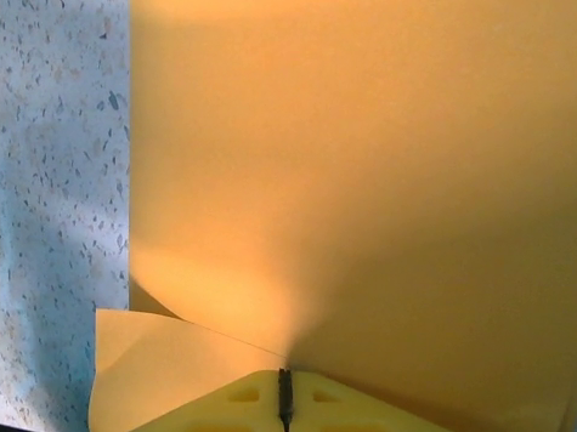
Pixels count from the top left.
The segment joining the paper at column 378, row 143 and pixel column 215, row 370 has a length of 63 millimeters.
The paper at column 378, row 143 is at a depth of 76 millimeters.
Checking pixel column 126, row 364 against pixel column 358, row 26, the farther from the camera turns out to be pixel column 126, row 364.
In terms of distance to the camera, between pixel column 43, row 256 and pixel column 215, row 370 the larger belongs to pixel column 43, row 256.
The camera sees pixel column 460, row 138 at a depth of 68 millimeters.
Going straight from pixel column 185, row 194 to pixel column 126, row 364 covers 53 millimeters.
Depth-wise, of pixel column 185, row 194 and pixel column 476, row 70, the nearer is pixel column 476, row 70.
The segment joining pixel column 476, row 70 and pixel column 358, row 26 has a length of 20 millimeters.
